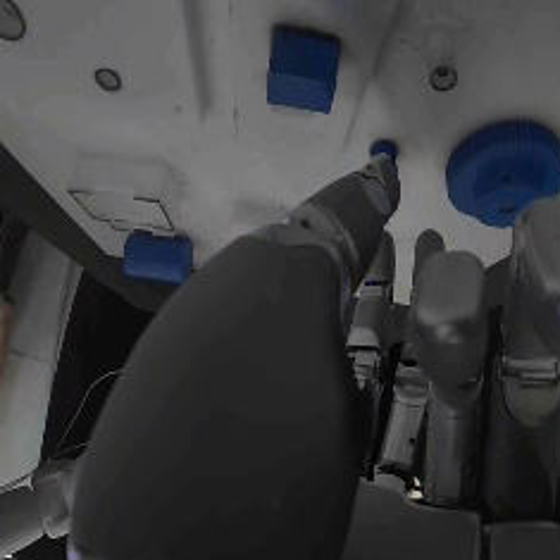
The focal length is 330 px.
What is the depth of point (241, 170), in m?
0.181
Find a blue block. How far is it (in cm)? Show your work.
Pixel: (303, 65)
Edge pixels: (297, 107), (308, 32)
Size in pixels = √((308 - 297)² + (107 - 32)²) = 76 px
Actual size ≈ 2.1 cm
Depth = focal length × actual size / size in pixels = 330 × 2.1 / 76 = 9.1 cm
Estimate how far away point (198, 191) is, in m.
0.208
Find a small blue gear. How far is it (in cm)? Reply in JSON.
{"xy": [501, 168], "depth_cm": 12.5}
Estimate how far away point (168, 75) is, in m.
0.112
